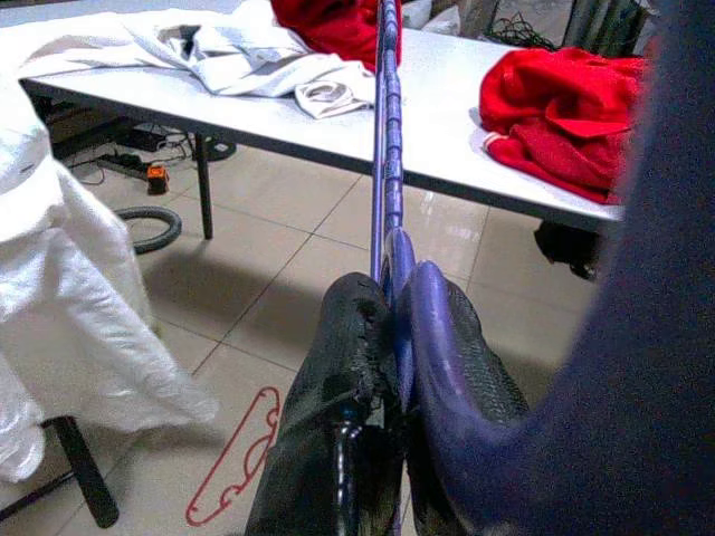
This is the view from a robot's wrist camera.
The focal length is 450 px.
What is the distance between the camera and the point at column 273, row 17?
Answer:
53.2 centimeters
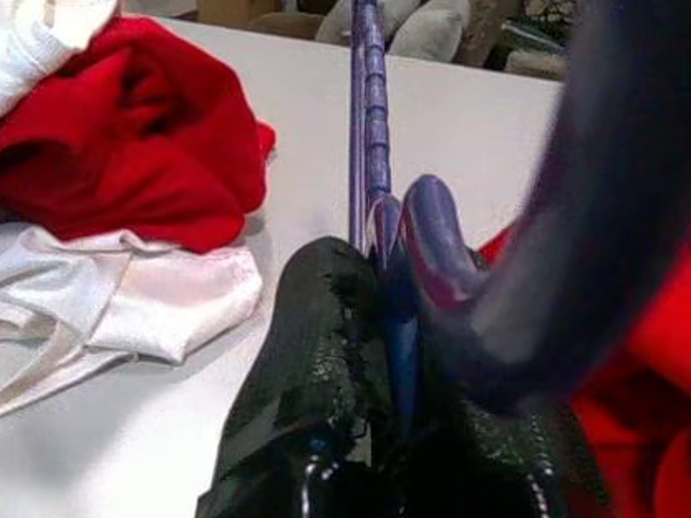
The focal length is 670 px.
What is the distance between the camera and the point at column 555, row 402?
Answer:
6.2 centimeters
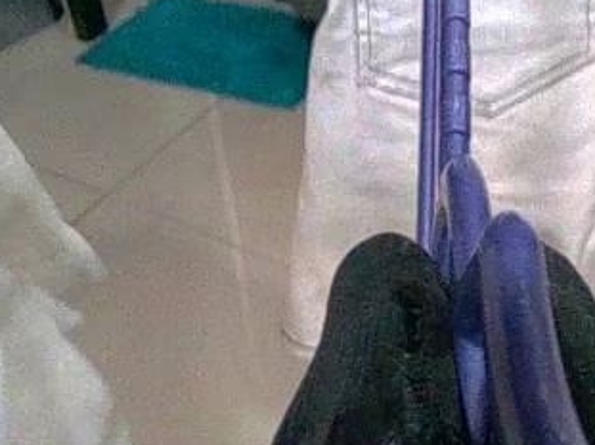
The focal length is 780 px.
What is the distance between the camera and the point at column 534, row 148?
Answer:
42.3 centimeters
